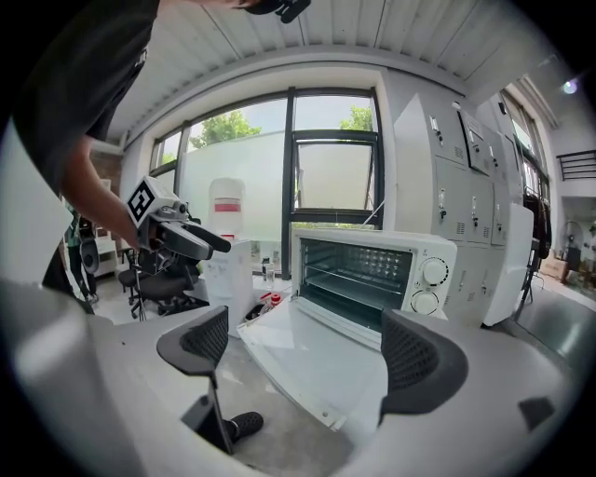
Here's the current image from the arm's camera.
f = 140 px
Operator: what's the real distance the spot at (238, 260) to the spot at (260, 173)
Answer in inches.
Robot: 37.5in
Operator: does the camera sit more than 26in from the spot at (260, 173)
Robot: yes
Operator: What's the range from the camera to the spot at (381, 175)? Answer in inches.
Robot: 46.8in
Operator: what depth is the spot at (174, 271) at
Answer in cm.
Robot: 103.4cm
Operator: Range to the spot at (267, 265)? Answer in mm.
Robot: 1306mm
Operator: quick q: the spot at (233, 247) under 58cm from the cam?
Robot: no
